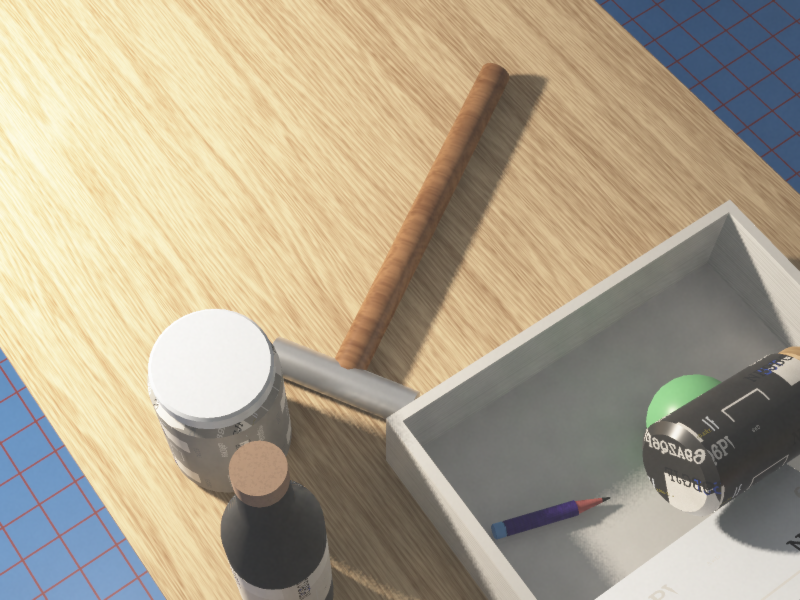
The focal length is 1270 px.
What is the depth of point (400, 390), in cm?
89.5
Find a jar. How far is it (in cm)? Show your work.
Location: (217, 392)
Opposite edges: (160, 423), (282, 374)
Apparent span = √((282 - 160)² + (423 - 374)²) = 131 px
Actual span ≈ 8.3 cm
Depth = focal length × actual span / apparent span = 1270 × 8.3 / 131 = 80.5 cm
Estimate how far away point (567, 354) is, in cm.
93.5
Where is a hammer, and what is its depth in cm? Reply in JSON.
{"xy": [396, 271], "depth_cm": 94.1}
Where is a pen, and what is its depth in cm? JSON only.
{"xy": [543, 517], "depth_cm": 86.4}
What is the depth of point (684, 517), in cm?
87.6
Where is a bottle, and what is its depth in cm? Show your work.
Location: (274, 530)
Opposite edges: (220, 529), (323, 516)
Apparent span = √((323 - 220)² + (529 - 516)²) = 104 px
Actual span ≈ 5.9 cm
Depth = focal length × actual span / apparent span = 1270 × 5.9 / 104 = 72.0 cm
